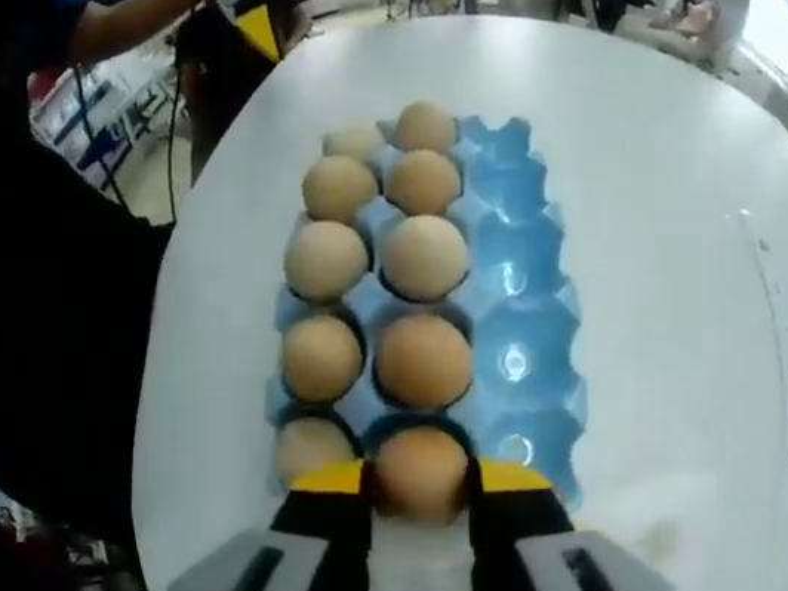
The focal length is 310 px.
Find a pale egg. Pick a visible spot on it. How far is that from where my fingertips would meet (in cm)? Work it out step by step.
Where the fingertips would meet: at (447, 440), depth ≈ 12.8 cm
Pale egg: at (320, 345), depth ≈ 11.9 cm
Forward = object depth − fingertip depth = 11.9 − 12.8 = -0.9 cm
Right of the fingertips ≈ -5.1 cm
Down from the fingertips ≈ -4.3 cm
Distance = √(forward² + right² + down²) = √((-0.9)² + (-5.1)² + (-4.3)²) = 6.7 cm
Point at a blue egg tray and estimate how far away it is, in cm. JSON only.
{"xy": [514, 305], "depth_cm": 13.9}
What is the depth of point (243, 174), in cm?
24.3
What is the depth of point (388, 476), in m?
0.105
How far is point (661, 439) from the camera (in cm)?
12.5
